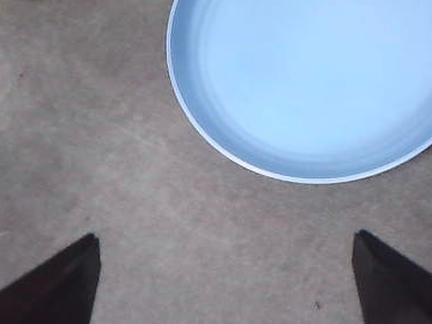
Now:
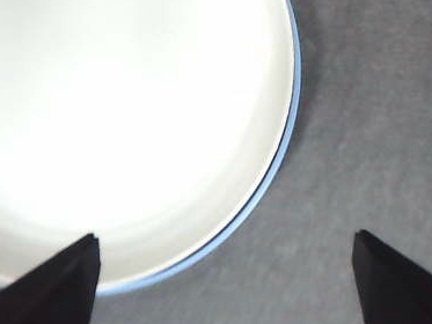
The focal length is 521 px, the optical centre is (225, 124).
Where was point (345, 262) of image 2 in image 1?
out of view
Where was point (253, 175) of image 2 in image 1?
[424, 132]
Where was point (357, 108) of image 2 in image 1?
out of view
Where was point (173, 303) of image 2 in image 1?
[325, 219]
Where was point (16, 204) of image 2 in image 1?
[228, 112]
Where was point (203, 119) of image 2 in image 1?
[389, 88]
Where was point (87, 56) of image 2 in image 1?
[312, 23]
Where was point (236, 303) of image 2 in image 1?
[377, 234]
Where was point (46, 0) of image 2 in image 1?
out of view
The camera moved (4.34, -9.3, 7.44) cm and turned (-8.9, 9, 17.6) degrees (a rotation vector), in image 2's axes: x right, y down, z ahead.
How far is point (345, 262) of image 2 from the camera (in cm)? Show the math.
Match in image 1: out of view, so can't triangulate
Estimated depth ≈ 24.9 cm
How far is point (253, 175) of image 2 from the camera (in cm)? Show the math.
Match in image 1: (424, 132)
Lens distortion: small
Without the rotation = (424, 132) rotated by (8.9, -9, -17.6) degrees = (320, 6)
Parallax in y = 6 - 175 = -169 px
Pixels from centre = 6 - 124 = -118 px
Depth = (focal length × move down - pixels from centre × move ahead) / parallax = (521 × (-9.3) - (-118) × 7.44) / (-169) = (-4845.3 - (-877.92)) / (-169) = -3967.38 / (-169) = 23.5 cm
